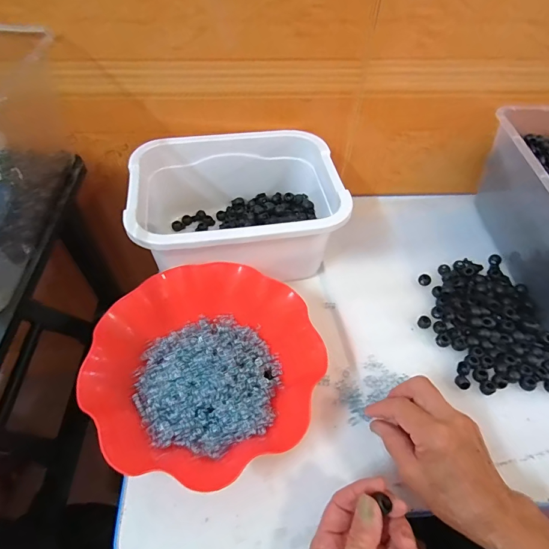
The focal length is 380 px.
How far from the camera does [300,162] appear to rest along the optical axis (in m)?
0.529

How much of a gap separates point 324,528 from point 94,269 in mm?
487

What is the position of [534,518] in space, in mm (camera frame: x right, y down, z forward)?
(201, 188, 291)

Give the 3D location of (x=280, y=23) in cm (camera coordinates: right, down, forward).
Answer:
(0.7, -28.1, 42.0)

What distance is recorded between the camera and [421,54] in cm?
46.6

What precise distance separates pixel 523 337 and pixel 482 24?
1.218ft

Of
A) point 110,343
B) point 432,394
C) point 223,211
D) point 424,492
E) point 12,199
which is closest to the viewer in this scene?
point 424,492

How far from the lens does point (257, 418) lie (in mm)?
357

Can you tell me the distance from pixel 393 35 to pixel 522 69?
7.28 inches

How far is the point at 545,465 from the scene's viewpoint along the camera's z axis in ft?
1.235

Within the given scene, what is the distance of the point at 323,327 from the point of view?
467mm

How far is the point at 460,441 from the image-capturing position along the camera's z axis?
0.978ft

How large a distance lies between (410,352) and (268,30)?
1.324ft

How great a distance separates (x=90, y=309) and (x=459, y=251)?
1.853 feet

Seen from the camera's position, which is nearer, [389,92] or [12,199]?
[12,199]

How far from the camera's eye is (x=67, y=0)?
38.9cm

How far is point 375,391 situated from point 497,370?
14.0 centimetres

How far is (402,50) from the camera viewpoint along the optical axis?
0.460 meters

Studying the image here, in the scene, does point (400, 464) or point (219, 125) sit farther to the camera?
point (219, 125)

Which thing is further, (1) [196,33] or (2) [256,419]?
(1) [196,33]

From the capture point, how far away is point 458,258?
0.533 meters

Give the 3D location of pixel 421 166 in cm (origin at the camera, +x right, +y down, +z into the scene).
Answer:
(22.8, -16.9, 58.5)

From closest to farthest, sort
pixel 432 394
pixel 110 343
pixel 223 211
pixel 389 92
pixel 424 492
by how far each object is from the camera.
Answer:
pixel 424 492
pixel 432 394
pixel 110 343
pixel 389 92
pixel 223 211
